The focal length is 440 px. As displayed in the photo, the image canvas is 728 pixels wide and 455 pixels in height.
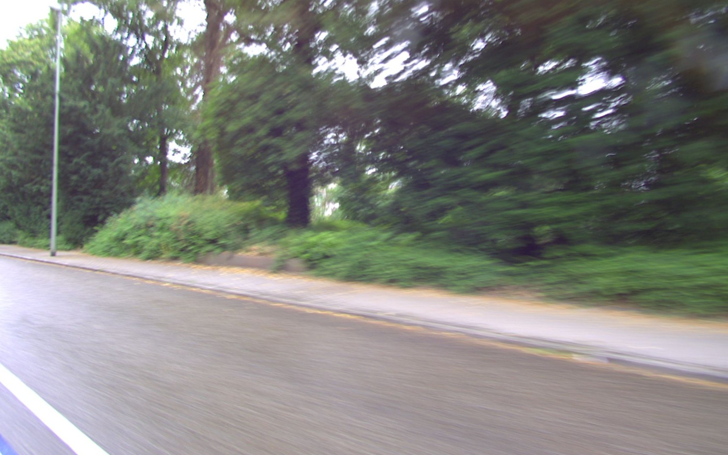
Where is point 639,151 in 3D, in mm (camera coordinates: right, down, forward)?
(3961, -1074, 6622)

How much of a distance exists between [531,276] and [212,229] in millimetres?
9403

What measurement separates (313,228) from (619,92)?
779cm

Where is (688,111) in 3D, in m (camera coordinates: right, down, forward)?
(4.31, -1.50, 6.12)

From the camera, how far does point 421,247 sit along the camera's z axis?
405 inches

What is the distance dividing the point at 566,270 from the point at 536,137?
7.31 feet

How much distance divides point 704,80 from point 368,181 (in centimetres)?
635

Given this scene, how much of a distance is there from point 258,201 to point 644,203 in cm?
949

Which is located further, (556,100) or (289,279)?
(289,279)

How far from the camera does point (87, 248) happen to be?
1914 cm

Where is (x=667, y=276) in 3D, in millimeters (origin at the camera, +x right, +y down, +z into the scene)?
(4258, 672, 6538)

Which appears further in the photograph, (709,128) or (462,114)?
(462,114)

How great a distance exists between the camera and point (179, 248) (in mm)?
14689

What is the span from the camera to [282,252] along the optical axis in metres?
11.9

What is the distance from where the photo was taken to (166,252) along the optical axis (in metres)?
15.5

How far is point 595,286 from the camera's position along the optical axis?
23.2 feet

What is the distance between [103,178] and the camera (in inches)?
780

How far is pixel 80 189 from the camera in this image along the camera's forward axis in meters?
20.2

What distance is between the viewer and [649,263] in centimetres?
663

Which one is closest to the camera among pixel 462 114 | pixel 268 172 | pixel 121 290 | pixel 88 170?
pixel 462 114

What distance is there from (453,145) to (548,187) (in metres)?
1.84

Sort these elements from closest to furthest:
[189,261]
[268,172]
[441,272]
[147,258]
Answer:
[441,272], [268,172], [189,261], [147,258]

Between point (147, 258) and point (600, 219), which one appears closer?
point (600, 219)
